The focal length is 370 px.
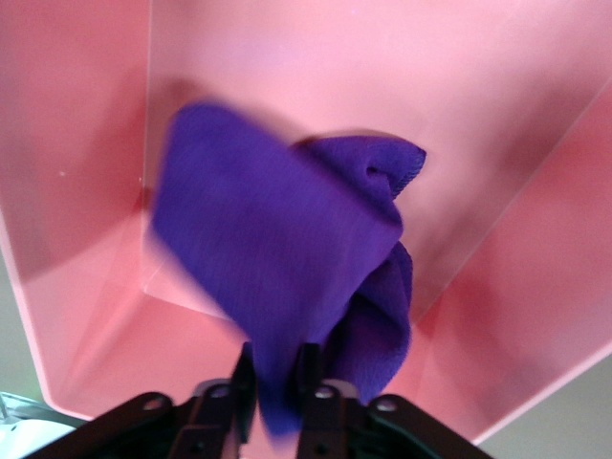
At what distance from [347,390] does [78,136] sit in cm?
15.4

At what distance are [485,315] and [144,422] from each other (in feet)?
0.597

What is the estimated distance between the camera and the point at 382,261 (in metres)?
0.202

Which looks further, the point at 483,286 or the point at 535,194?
the point at 483,286

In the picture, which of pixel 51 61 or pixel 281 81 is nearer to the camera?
pixel 51 61

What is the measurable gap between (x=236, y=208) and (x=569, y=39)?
17.1 centimetres

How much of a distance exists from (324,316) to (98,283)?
0.160 m

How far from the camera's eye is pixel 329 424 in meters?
0.099

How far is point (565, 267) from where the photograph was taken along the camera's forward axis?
16.7 centimetres

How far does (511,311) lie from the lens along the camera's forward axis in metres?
0.192

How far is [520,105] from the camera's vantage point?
0.184 m

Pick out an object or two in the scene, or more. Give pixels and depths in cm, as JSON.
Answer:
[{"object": "cloth", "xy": [288, 249], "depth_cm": 17.2}]

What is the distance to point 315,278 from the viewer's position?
0.166 m

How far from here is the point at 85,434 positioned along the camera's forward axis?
97mm

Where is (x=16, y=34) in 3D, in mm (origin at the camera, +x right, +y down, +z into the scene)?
(-93, -62, 117)

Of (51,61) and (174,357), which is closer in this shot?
(51,61)

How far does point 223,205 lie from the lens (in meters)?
0.180

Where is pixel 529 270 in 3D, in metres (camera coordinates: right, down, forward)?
(0.113, 0.020, 0.188)
